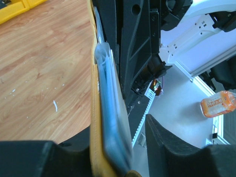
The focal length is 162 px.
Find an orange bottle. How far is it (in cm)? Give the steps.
Position in the image: (221, 103)
Edge pixels: (217, 92), (224, 113)
Apparent size = sqrt((224 - 217)^2 + (113 - 92)^2) = 22 px
Actual size: about 10.5 cm
Depth = focal length * actual size / apparent size = 162 * 10.5 / 22 = 77.3 cm
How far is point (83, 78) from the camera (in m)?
0.54
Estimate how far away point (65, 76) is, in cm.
50.5
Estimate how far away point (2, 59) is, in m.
0.42
